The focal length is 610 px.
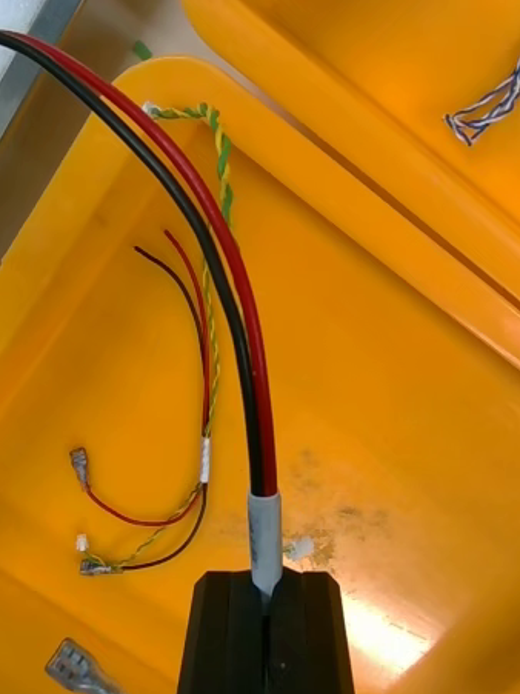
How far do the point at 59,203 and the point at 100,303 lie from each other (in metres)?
0.087

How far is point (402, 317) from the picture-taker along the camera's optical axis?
0.854 feet

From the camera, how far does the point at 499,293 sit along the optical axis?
0.612ft

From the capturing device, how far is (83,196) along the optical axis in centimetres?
18.8

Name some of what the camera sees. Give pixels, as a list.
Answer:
- cable (228, 310)

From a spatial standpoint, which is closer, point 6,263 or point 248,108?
point 248,108

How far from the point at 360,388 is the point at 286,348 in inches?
1.50

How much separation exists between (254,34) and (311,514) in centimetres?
22.2

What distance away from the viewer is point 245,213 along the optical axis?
9.82 inches

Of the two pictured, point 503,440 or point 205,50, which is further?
point 503,440

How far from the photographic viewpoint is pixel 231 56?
0.167 metres

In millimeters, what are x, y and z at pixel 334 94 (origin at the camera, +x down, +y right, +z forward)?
(-72, 21, 168)

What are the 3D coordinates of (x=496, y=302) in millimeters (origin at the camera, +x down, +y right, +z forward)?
(-14, 74, 187)

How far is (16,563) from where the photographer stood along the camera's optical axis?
338mm

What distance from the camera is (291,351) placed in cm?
27.2

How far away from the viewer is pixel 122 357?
0.924 ft

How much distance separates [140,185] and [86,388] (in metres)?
0.104

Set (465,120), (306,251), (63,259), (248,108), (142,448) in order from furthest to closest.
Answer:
(142,448)
(306,251)
(465,120)
(63,259)
(248,108)
